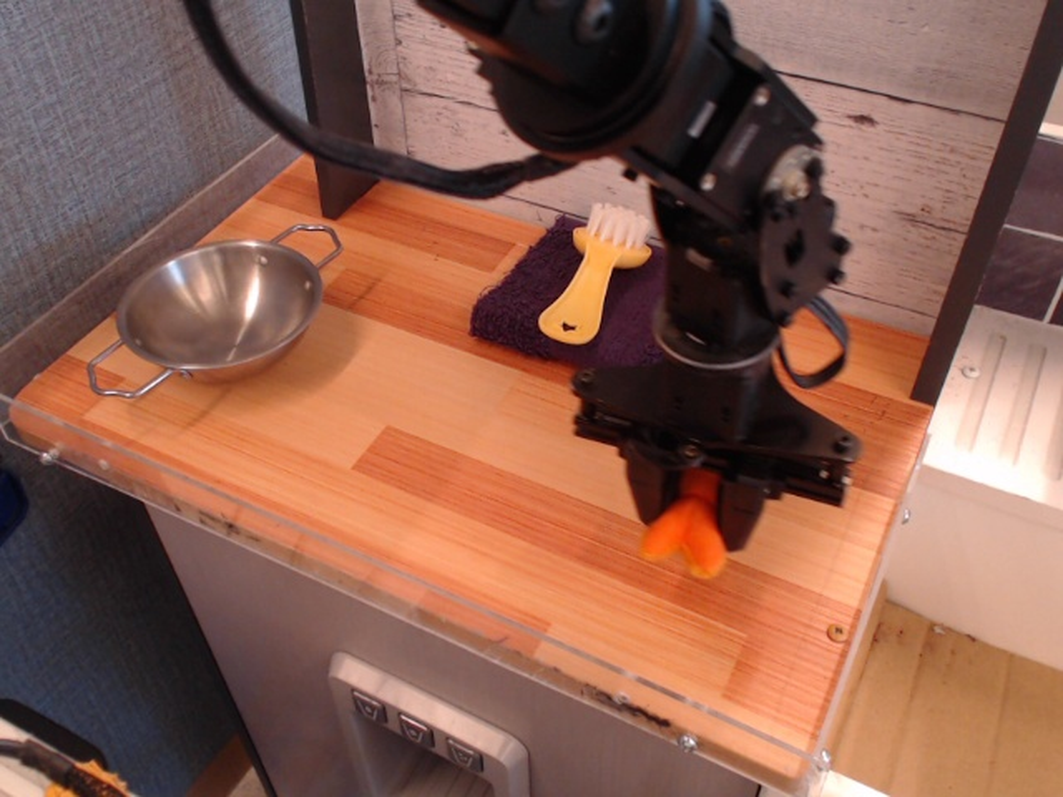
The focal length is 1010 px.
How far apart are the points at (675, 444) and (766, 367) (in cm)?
4.3
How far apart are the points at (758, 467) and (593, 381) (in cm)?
6.6
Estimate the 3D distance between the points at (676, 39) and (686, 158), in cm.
4.5
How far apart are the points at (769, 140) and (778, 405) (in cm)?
13.4
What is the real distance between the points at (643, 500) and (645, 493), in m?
0.005
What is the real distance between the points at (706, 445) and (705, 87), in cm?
15.4
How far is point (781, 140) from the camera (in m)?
0.242
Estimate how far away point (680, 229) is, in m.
0.298
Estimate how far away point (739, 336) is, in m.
0.304
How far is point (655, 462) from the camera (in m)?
0.365
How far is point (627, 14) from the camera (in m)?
0.186
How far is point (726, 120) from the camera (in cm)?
23.4
